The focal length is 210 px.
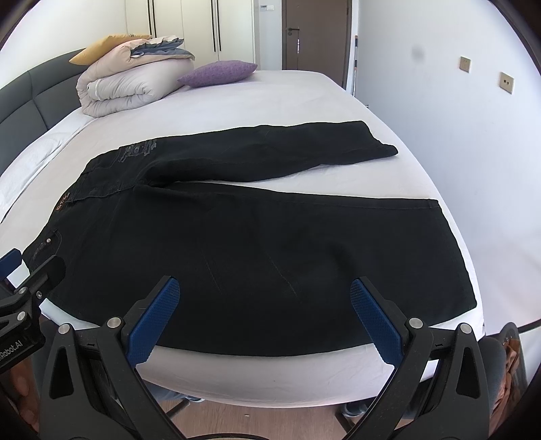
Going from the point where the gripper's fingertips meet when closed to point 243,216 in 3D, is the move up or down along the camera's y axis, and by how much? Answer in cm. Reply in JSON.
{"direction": "up", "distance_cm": 3.8}

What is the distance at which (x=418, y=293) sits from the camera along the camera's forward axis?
176mm

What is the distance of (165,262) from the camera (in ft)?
0.733

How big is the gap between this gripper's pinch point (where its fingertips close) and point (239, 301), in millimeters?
81

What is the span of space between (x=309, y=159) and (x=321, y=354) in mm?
296

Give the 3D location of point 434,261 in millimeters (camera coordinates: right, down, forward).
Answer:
(215, 54, 199)

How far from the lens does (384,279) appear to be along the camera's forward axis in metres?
0.194

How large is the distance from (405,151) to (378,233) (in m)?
0.274

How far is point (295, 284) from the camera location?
0.659 feet

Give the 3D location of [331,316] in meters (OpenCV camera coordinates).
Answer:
(0.062, 0.092, 0.175)

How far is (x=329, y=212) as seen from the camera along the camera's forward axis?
0.266m

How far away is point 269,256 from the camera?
0.739 ft

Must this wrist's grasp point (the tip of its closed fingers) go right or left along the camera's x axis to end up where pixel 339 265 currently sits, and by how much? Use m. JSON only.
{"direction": "right", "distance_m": 0.078}

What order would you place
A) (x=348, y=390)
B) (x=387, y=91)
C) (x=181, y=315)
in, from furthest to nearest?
(x=387, y=91), (x=181, y=315), (x=348, y=390)

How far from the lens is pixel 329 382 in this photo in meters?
0.136

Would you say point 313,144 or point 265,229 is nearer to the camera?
point 265,229

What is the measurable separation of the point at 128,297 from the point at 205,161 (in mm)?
249

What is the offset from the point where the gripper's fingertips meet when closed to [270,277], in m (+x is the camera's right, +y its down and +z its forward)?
(0.004, 0.023, 0.079)

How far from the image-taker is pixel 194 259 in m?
0.226

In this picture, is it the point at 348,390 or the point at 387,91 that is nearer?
the point at 348,390

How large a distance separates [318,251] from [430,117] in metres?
1.242

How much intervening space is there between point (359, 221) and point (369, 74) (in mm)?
1912

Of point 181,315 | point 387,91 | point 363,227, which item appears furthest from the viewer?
point 387,91

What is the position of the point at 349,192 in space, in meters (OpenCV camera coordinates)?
(0.126, -0.039, 0.296)

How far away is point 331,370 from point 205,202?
0.258m

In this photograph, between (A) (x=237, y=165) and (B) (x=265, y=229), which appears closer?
(B) (x=265, y=229)

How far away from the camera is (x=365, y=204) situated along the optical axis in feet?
0.892
